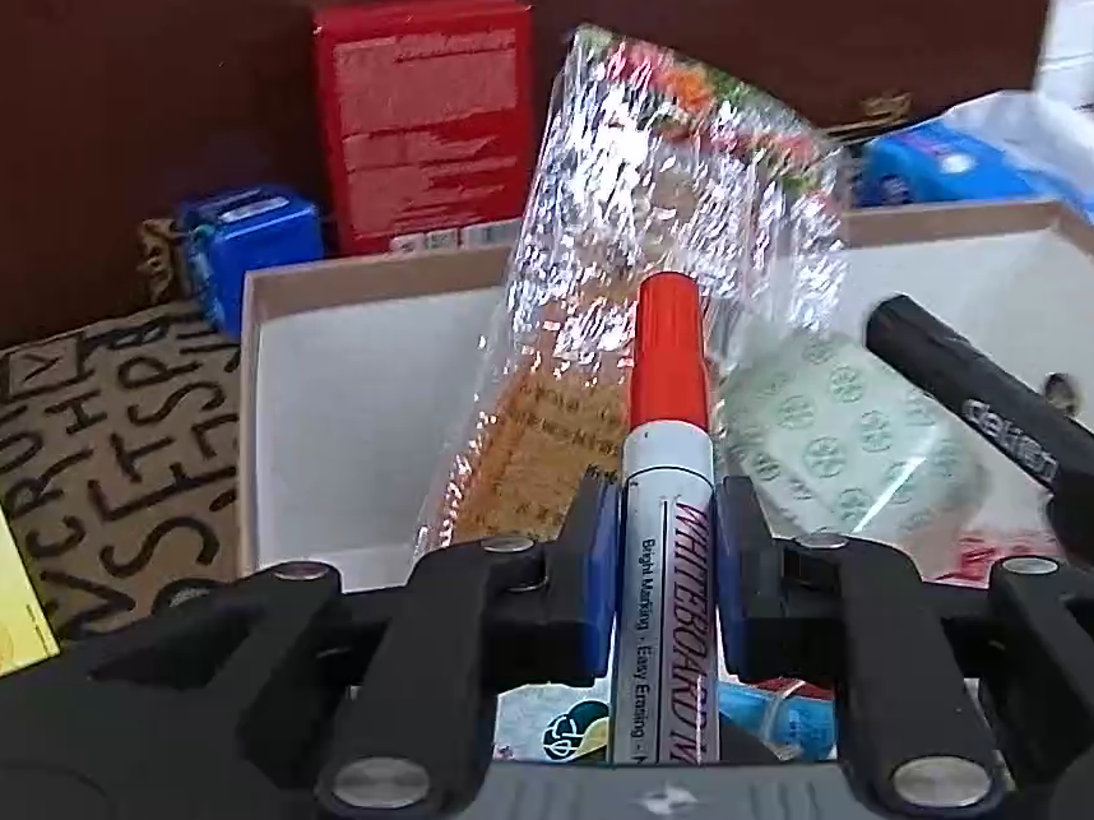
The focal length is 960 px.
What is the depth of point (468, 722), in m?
0.07
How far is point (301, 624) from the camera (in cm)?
8.1
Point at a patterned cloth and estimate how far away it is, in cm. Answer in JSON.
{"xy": [129, 425], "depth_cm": 34.4}
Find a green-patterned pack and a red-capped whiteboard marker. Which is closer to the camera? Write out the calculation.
Green-patterned pack: pixel (830, 450), depth ≈ 27.3 cm
Red-capped whiteboard marker: pixel (667, 514), depth ≈ 13.5 cm
Compare the depths: 13.5 < 27.3
Closer to the camera: red-capped whiteboard marker
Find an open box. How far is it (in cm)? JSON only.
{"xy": [371, 285], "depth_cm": 25.8}
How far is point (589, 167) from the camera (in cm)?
26.2
